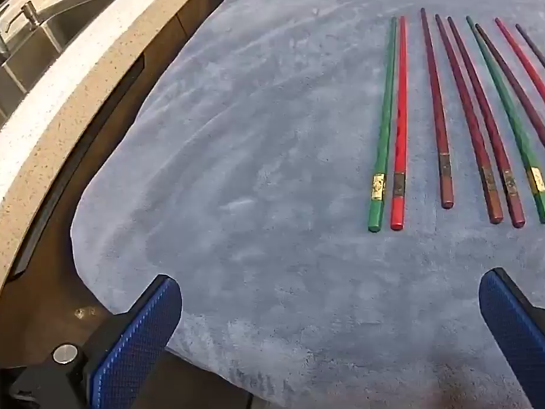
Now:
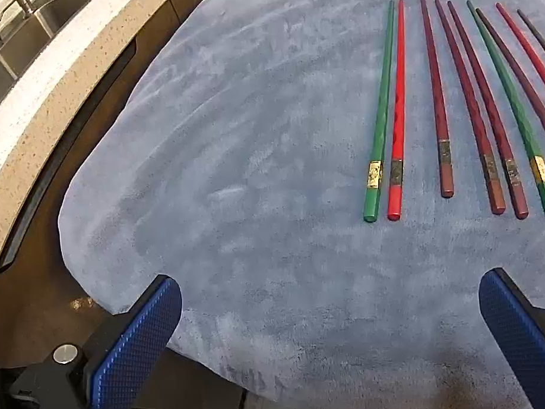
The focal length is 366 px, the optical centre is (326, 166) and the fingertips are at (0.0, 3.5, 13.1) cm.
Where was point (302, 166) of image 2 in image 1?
[309, 178]
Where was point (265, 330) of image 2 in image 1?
[274, 335]
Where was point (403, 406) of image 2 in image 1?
[407, 408]
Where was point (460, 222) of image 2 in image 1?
[460, 231]
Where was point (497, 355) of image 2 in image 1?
[498, 356]
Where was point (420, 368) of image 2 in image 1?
[423, 370]
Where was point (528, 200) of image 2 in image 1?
[524, 210]
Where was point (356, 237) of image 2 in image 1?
[361, 246]
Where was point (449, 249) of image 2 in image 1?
[450, 256]
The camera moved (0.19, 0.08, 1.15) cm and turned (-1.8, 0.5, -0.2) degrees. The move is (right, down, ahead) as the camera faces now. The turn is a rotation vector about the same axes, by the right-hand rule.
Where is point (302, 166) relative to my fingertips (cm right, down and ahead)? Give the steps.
Match in image 1: (309, 178)
Lens distortion: small
Corrected for the turn = (309, 178) rotated by (1.8, -0.5, 0.2) degrees = (306, 166)
Shift in x = 306 - 302 = 4 px, too small to triangulate
Depth by eye ≈ 23.9 cm
Right of the camera = (x - centre x) * depth / focal length = (302 - 326) * 23.9 / 366 = -1.6 cm
Down from the camera = (y - centre y) * depth / focal length = (166 - 166) * 23.9 / 366 = 0.0 cm
From the fingertips = (right, down, depth) - fingertips = (-1.6, 0.0, 23.9) - (0.0, 3.5, 13.1) = (-1.6, -3.5, 10.8) cm
Is that point where the fingertips would close? no
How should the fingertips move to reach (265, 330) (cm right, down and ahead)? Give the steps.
Match in image 1: (274, 335)
Lens distortion: too large to triangulate
Depth by eye ≈ 18.2 cm
Right of the camera ≈ -3.3 cm
Down from the camera ≈ 8.9 cm
From the fingertips = (right, down, depth) - fingertips = (-3.3, 8.9, 18.2) - (0.0, 3.5, 13.1) = (-3.3, 5.4, 5.1) cm
Is that point where the fingertips would close? no
